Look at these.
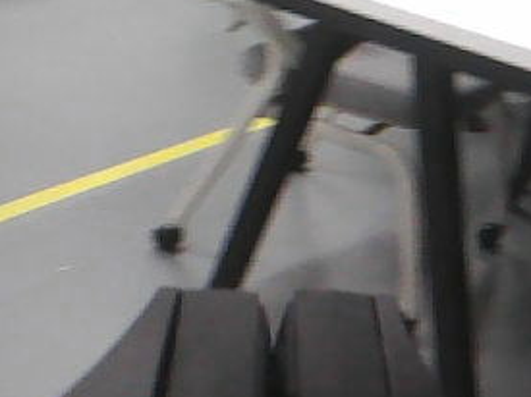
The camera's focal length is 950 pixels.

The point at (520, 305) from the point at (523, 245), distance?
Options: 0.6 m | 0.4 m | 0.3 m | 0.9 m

0.3 m

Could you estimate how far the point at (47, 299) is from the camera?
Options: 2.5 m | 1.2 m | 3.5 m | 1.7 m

1.7 m

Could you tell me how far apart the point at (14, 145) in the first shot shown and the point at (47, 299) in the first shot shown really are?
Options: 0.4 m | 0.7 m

0.7 m

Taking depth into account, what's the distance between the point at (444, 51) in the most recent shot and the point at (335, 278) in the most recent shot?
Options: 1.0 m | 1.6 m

1.0 m

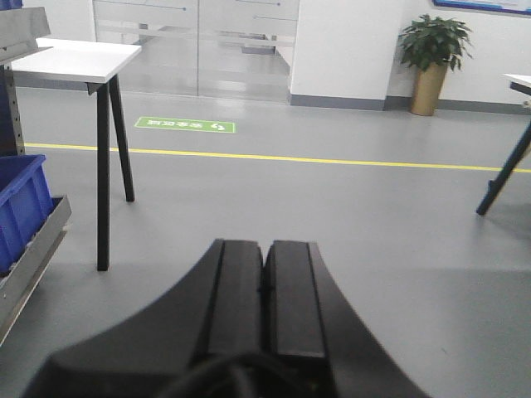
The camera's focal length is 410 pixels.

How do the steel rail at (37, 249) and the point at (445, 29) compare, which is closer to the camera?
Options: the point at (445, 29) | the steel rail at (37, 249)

the steel rail at (37, 249)

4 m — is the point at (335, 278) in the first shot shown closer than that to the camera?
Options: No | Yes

Yes

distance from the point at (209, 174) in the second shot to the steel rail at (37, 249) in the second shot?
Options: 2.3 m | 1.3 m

1.3 m

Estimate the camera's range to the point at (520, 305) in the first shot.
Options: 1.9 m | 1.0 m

1.9 m

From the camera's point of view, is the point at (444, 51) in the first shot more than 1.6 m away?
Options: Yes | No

No

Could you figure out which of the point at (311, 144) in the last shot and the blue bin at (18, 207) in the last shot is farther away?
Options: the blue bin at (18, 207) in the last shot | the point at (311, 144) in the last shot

the point at (311, 144) in the last shot

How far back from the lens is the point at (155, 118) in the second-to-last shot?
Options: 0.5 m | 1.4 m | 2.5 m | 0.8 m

2.5 m

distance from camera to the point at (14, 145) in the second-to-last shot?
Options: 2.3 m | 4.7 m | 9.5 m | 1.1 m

2.3 m

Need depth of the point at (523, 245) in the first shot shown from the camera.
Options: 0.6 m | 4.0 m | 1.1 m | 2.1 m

2.1 m

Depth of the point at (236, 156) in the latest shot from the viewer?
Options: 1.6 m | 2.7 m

2.7 m

